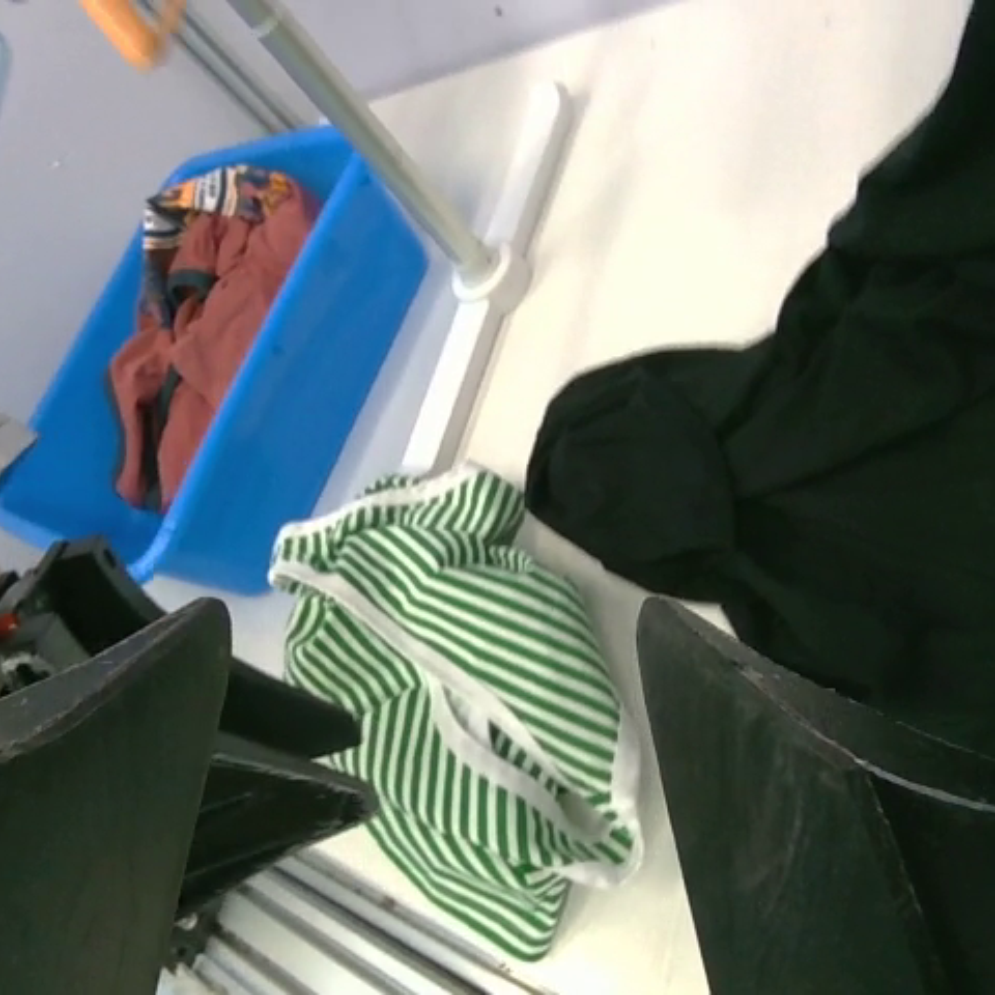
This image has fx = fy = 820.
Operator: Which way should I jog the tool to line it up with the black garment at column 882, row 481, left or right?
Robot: Right
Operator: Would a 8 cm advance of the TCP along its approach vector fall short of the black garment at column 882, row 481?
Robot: Yes
